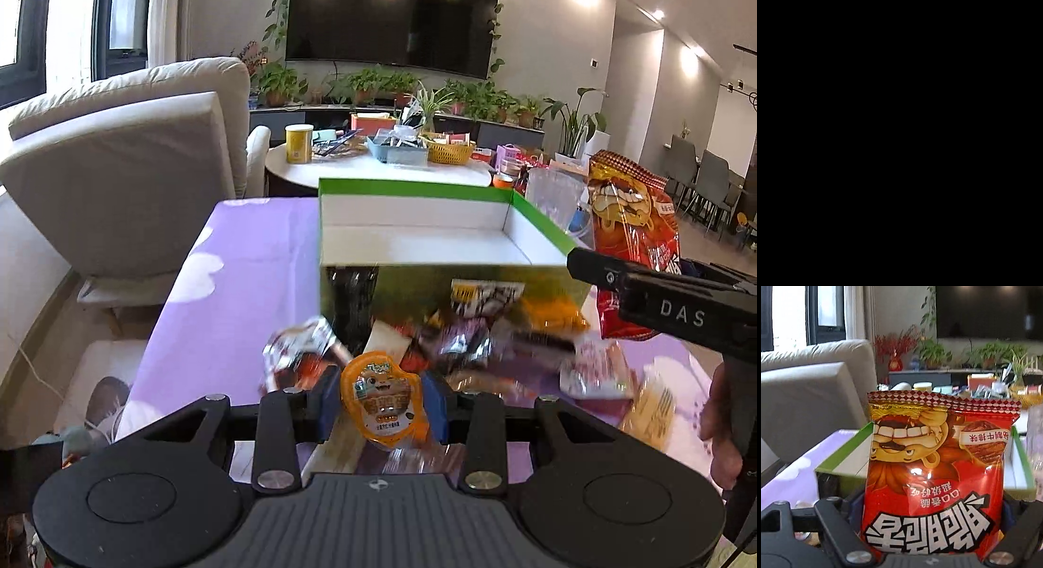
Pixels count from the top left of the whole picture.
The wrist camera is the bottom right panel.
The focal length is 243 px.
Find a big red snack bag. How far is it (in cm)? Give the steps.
Location: (937, 467)
Edges: (867, 470), (1002, 476)
Span in pixels = sqrt((1002 - 867)^2 + (476 - 470)^2) = 135 px
Real span ≈ 6.5 cm
Distance = focal length * real span / span in pixels = 243 * 6.5 / 135 = 11.7 cm
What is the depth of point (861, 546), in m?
0.062
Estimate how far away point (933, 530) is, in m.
0.100
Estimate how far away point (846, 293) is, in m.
2.097
